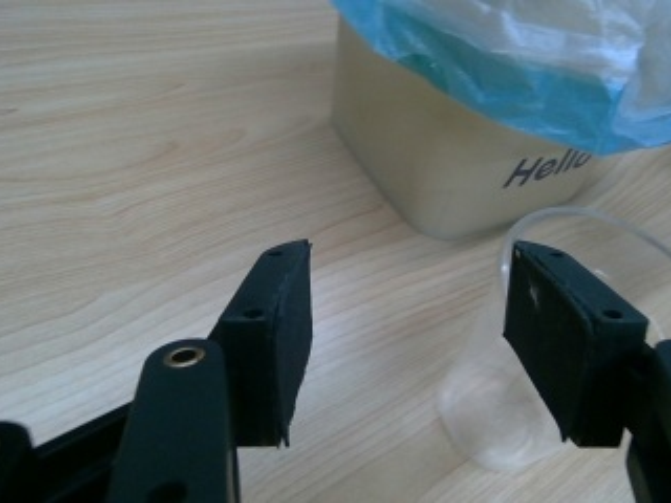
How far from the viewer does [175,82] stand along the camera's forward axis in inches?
12.71

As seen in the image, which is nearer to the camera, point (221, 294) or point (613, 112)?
point (613, 112)

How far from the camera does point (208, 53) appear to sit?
35.5 cm

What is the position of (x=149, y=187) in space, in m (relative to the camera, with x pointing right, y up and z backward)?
(-0.101, 0.035, -0.256)

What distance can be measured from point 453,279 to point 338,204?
0.080 metres

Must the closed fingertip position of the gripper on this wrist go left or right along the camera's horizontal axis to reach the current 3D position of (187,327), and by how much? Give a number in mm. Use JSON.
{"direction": "left", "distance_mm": 82}

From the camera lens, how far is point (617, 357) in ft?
0.224

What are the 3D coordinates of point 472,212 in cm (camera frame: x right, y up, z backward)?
(7.6, 2.1, -24.8)

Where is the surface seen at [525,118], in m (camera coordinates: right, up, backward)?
(0.073, 0.051, -0.170)

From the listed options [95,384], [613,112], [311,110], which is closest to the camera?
[613,112]

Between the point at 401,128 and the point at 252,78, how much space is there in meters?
0.153

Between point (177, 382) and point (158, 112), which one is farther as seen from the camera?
point (158, 112)

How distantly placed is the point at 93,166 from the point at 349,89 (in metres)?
0.153

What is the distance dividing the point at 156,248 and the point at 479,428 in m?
0.171

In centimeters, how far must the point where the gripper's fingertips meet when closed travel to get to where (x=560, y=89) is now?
10.4

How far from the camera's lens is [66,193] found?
0.245m

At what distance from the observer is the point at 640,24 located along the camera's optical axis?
0.507 ft

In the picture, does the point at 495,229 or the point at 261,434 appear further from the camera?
the point at 495,229

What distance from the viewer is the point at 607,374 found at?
69 mm

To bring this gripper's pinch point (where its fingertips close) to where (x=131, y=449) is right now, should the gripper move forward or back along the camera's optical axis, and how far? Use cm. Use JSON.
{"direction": "back", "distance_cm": 6.0}

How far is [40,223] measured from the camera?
23.2cm

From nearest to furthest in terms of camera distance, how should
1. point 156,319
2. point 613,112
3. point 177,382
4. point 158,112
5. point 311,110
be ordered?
point 177,382 < point 613,112 < point 156,319 < point 158,112 < point 311,110

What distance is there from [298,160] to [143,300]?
12.8cm

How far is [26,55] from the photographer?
31.8 cm

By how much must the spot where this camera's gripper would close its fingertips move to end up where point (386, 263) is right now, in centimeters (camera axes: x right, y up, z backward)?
(1.1, 0.1, -13.3)

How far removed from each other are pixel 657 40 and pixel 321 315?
0.611 ft

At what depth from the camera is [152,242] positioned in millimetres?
233
